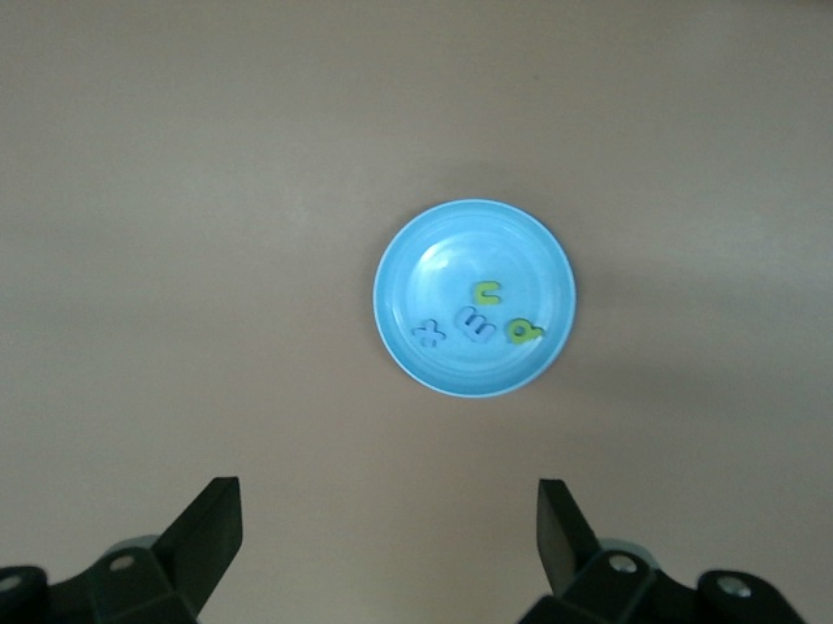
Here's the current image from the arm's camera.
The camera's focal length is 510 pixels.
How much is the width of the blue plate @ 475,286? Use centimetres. about 20.0 cm
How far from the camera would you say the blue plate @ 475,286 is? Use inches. about 20.6 in
